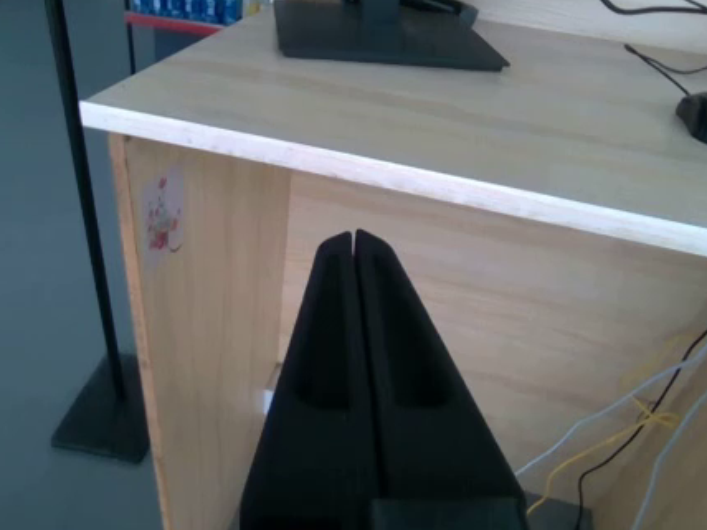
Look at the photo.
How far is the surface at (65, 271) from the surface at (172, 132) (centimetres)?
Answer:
135.6 centimetres
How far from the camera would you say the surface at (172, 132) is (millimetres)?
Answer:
352 millimetres
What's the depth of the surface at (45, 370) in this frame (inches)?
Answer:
49.6 inches
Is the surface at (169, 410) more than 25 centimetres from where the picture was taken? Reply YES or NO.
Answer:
YES
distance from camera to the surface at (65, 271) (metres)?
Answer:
1.494 metres
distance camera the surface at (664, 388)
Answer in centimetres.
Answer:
96.0 centimetres
